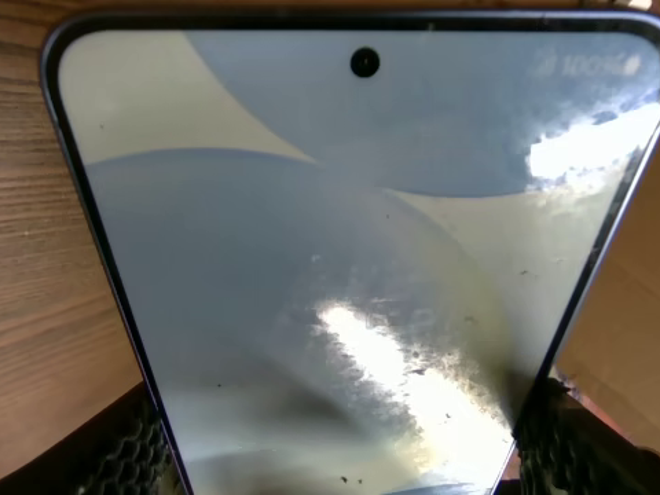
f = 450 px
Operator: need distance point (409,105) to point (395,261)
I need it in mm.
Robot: 25
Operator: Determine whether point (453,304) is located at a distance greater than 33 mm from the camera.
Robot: yes
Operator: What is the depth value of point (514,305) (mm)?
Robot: 76
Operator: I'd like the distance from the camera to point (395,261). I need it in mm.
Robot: 71
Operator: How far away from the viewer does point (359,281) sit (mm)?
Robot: 73
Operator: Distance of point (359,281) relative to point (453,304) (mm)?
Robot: 17
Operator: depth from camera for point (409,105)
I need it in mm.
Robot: 58
